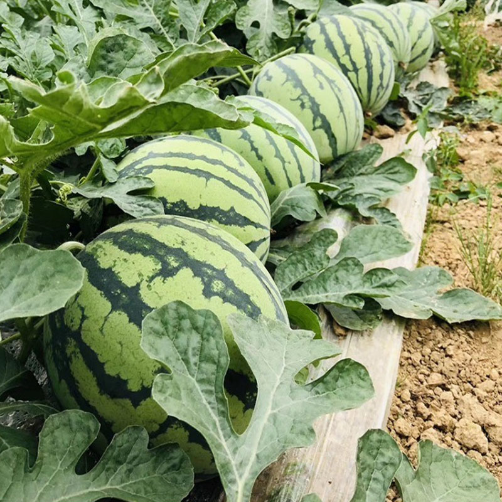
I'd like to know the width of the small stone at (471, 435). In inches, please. Around 1.2 in across.
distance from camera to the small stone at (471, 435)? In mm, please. It's 1157 mm away.
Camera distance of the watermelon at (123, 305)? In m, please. The camera is 0.914 m from the watermelon at (123, 305).
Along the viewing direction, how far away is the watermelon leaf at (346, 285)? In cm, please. About 119.9 cm from the camera.
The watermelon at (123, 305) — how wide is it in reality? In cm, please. Approximately 22.0 cm.
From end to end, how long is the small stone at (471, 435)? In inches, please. Maybe 1.9 in.
